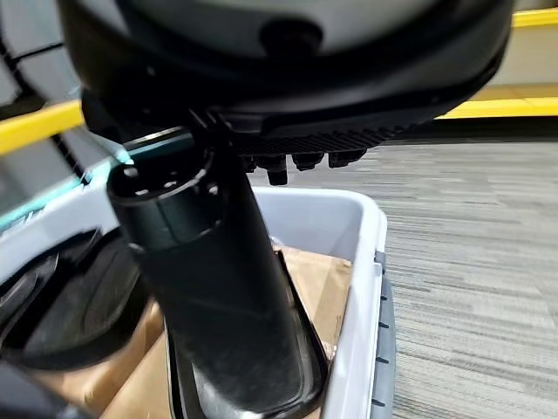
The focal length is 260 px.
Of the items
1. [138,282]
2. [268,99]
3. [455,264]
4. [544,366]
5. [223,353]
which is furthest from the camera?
[455,264]

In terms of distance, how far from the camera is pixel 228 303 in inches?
2.55

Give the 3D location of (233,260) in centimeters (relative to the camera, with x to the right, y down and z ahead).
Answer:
(-1.0, 1.0, 6.1)

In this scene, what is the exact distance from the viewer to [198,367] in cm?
7.8

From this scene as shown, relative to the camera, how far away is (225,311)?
0.215 ft

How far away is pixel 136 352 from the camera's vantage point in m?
0.268

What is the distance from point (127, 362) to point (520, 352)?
73.8 centimetres

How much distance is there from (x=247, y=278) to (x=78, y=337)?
0.877 ft

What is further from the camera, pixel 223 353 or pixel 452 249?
pixel 452 249

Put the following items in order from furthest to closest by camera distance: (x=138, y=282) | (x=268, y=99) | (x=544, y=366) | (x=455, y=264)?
1. (x=455, y=264)
2. (x=544, y=366)
3. (x=138, y=282)
4. (x=268, y=99)

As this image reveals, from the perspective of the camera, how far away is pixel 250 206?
6.5 centimetres

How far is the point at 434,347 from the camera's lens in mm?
589

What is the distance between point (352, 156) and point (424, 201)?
1.112 metres

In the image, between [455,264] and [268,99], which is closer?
[268,99]

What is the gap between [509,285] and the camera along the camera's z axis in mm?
684

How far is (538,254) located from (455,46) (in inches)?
40.02

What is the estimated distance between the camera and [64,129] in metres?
0.704

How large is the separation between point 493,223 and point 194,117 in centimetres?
112.1

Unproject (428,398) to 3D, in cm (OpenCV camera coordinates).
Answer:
(29.5, 35.1, 51.0)

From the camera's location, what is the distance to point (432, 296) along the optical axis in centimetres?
69.9

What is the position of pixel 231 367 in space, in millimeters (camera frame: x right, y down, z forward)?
(-14, 45, 79)

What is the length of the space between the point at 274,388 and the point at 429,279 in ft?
2.612

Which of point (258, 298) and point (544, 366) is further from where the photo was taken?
point (544, 366)
